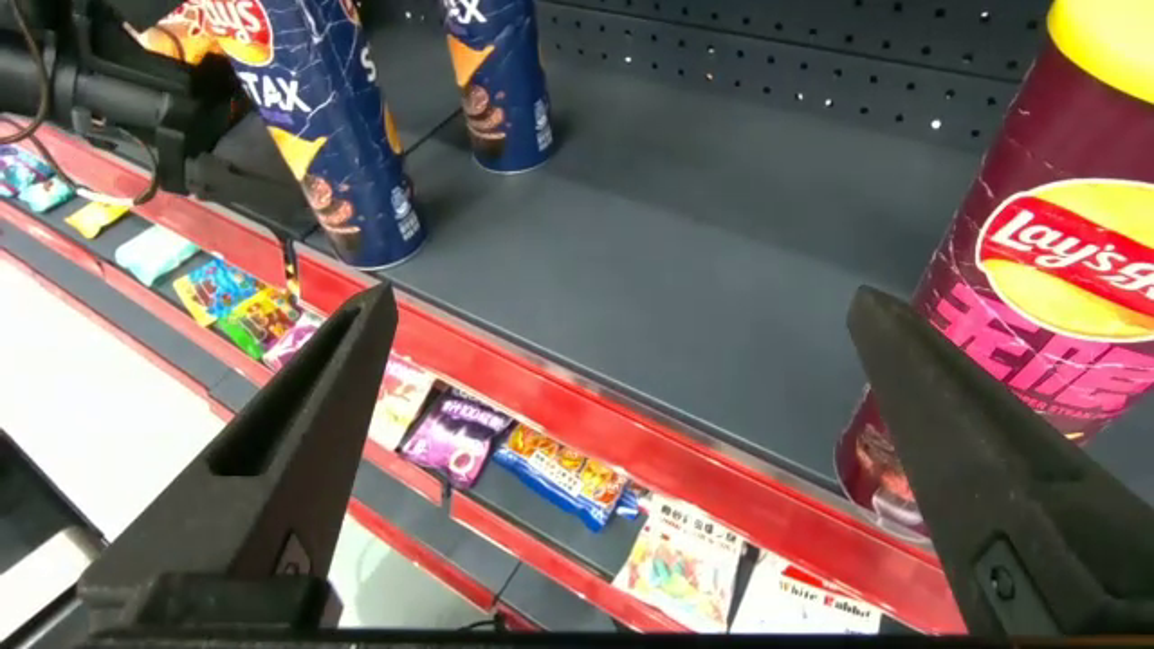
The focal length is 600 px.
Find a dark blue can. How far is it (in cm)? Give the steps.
Pixel: (514, 127)
Edges: (460, 89), (543, 75)
Apparent span = sqrt((543 - 460)**2 + (89 - 75)**2) = 84 px
True span ~ 5.7 cm
Distance from the camera = focal length * true span / apparent span = 600 * 5.7 / 84 = 40.7 cm
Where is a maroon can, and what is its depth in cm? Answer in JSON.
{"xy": [1035, 289], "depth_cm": 15.1}
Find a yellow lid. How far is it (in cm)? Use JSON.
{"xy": [1100, 27], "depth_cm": 12.0}
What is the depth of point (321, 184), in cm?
33.3
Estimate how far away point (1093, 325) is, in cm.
14.5
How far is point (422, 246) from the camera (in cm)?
40.2
